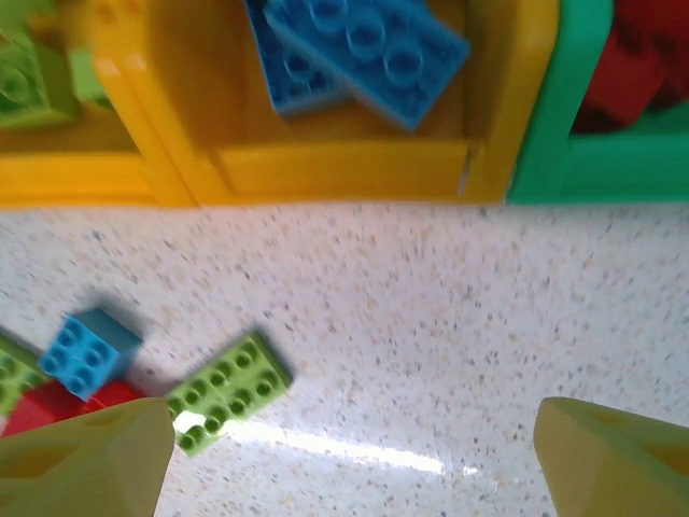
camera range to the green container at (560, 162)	136 mm.
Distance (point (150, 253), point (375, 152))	130 mm.
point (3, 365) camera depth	213 mm.
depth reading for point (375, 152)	147 mm.
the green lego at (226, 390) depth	199 mm.
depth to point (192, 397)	202 mm.
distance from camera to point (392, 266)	195 mm.
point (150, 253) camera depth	210 mm.
